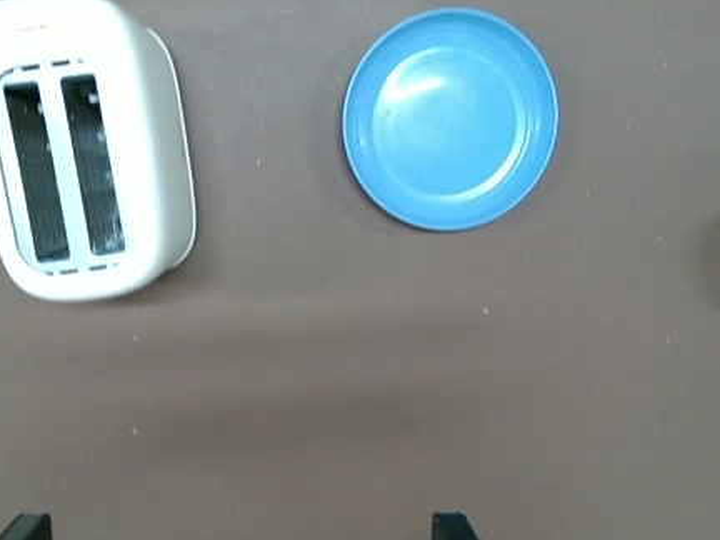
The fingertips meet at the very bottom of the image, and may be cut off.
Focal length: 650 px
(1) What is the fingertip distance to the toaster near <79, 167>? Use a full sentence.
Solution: The distance separating the toaster near <79, 167> from the fingertips is 367 mm.
